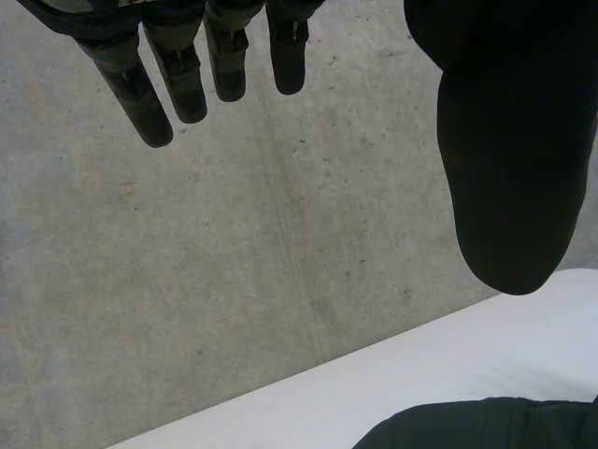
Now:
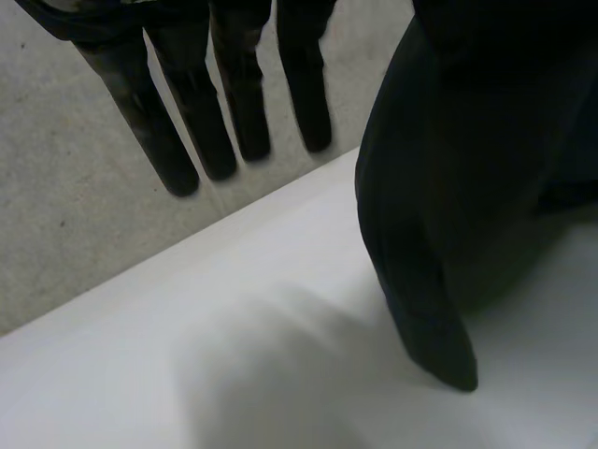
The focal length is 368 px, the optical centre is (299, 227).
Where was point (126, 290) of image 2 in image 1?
[236, 423]
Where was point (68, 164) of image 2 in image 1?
[214, 308]
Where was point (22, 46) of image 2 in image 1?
[207, 224]
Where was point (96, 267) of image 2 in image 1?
[214, 390]
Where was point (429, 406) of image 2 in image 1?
out of view
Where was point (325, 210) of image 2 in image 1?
[410, 395]
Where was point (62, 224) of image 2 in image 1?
[199, 353]
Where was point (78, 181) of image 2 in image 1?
[218, 321]
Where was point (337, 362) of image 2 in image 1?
out of view
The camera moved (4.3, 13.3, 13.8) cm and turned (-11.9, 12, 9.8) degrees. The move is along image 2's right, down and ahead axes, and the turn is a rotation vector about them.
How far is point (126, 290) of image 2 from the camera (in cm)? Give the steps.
In image 1: (236, 423)
Lens distortion: small
Without the rotation = (236, 423) rotated by (11.9, -12, -9.8) degrees = (190, 354)
Parallax in x = 190 − 126 = 64 px
Pixels from centre = 190 − 299 = -109 px
Depth = (focal length × move right − pixels from centre × move ahead) ÷ parallax = (368 × 4.3 − (-109) × 13.8) ÷ 64 = (1582.4 − (-1504.2)) ÷ 64 = 3086.6 ÷ 64 = 48.2 cm
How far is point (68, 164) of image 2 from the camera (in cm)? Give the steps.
In image 1: (214, 308)
Lens distortion: small
Without the rotation = (214, 308) rotated by (11.9, -12, -9.8) degrees = (141, 254)
Parallax in y = 254 − 164 = 90 px
Pixels from centre = 254 − 227 = 27 px
Depth = (focal length × move down − pixels from centre × move ahead) ÷ parallax = (368 × 13.3 − 27 × 13.8) ÷ 90 = (4894.4 − 372.6) ÷ 90 = 4521.8 ÷ 90 = 50.2 cm
